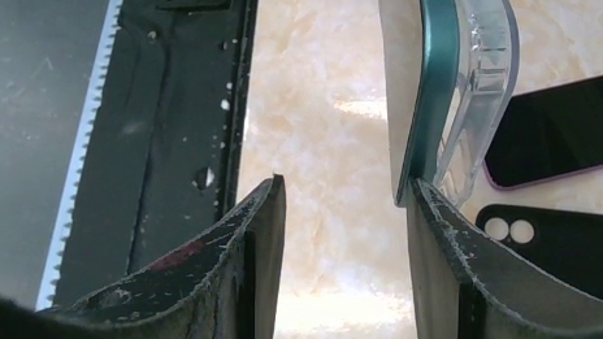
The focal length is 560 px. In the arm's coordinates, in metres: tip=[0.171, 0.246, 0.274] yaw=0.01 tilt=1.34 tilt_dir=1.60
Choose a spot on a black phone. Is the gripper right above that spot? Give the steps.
Black phone: pixel (577, 126)
Spot straight below the gripper: (381, 318)
Offset right in the image ≈ 0.150 m
Offset up in the image ≈ 0.135 m
Image right, in the arm's axes = (cos(yaw), sin(yaw)) = (cos(0.01), sin(0.01)) = (1.000, 0.010)
Image up, in the arm's axes = (-sin(yaw), cos(yaw)) = (-0.010, 1.000)
Move = offset right · image right + offset up · image up = 0.150 · (1.000, 0.010) + 0.135 · (-0.010, 1.000) = (0.149, 0.137) m
Goal = tip + move = (0.171, 0.246) + (0.149, 0.137) = (0.320, 0.383) m
Length of the move = √(0.149² + 0.137²) = 0.202 m
Lined up (within 0.02 m)? 0.202 ≥ 0.02, so no
